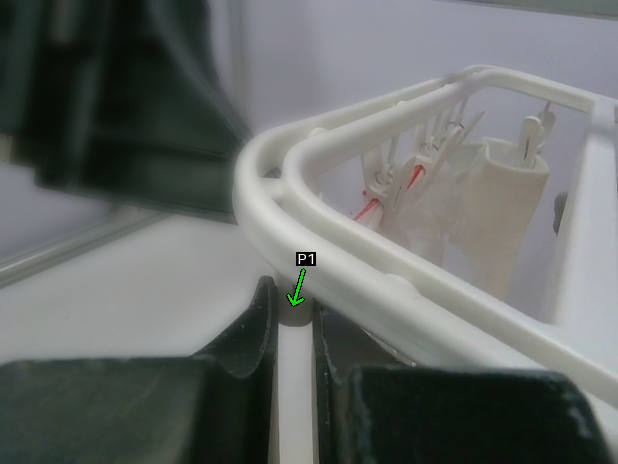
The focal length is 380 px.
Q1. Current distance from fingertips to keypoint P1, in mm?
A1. 23 millimetres

